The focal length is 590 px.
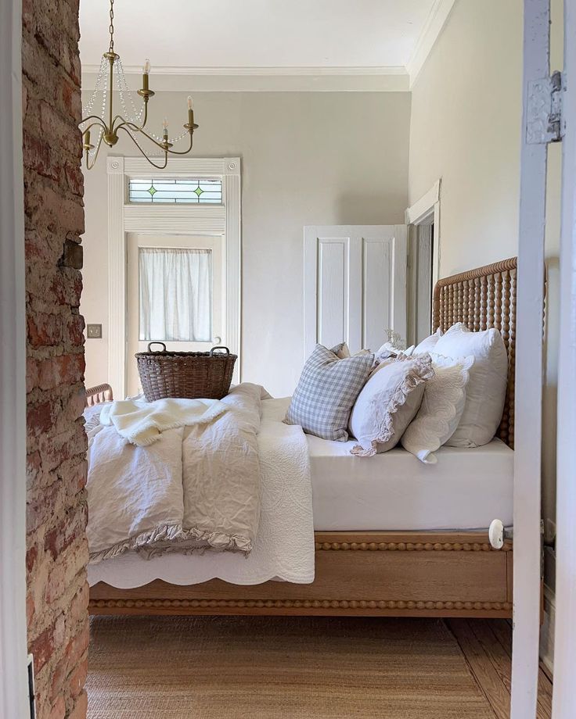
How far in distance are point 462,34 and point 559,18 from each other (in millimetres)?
1518

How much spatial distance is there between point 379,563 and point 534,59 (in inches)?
61.9

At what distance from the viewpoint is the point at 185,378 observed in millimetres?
2709

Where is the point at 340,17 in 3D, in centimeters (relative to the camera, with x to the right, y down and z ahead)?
(34, -226, 390)

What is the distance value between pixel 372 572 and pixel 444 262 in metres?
2.27

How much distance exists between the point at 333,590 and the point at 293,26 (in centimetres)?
367

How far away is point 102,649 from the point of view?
2062mm

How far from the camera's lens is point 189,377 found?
2715 millimetres

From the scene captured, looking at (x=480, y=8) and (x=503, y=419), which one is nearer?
(x=503, y=419)

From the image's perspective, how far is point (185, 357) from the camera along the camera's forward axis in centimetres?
270

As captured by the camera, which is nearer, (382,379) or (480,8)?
(382,379)

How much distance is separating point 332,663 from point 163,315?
3.56 meters

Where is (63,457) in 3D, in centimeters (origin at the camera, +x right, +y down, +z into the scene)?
(-39, 17, 101)

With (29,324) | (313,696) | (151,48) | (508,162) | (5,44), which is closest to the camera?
(5,44)

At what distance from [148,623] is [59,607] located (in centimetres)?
141

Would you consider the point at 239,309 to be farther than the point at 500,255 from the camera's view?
Yes

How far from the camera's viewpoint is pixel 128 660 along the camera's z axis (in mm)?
1996

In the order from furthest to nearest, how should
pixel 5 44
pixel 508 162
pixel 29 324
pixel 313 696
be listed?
pixel 508 162 → pixel 313 696 → pixel 29 324 → pixel 5 44

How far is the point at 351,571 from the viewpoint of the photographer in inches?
79.1

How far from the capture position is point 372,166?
4852mm

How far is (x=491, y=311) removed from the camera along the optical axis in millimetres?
2629

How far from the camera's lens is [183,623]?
88.6 inches

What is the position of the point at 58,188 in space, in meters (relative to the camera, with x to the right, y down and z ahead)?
(-0.39, -0.29, 0.99)
